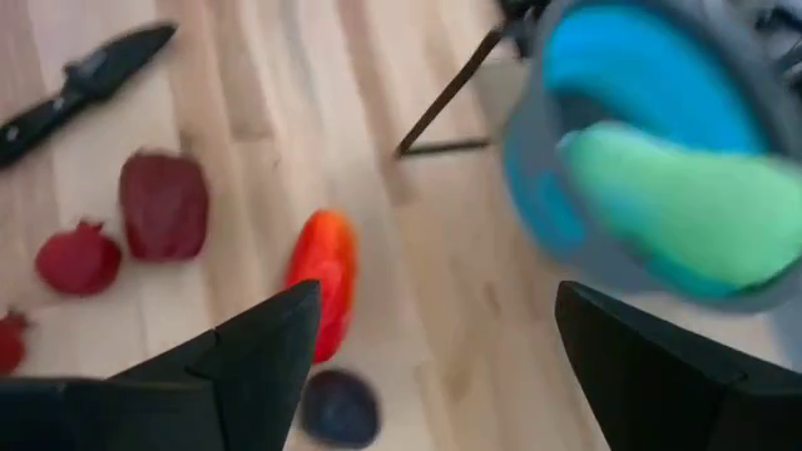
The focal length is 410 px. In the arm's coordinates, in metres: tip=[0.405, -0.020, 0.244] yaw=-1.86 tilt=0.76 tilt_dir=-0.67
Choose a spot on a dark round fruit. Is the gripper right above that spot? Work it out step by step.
Dark round fruit: pixel (338, 401)
Going straight down, the gripper lands at: (313, 346)
Gap right in the picture ≈ 0.015 m
Gap up in the picture ≈ -0.039 m
Picture right, in the arm's axes = (cos(yaw), sin(yaw)) = (cos(-1.86), sin(-1.86)) = (-0.285, -0.958)
Picture up, in the arm's axes = (-sin(yaw), cos(yaw)) = (0.958, -0.285)
Move = gap right · picture right + gap up · picture up = 0.015 · (-0.285, -0.958) + (-0.039) · (0.958, -0.285) = (-0.042, -0.003) m
Target = tip + move = (0.405, -0.020) + (-0.042, -0.003) = (0.363, -0.023) m
Length of the move = √((-0.042)² + (-0.003)²) = 0.042 m
Lined up (within 0.02 m)? 0.042 ≥ 0.02, so no
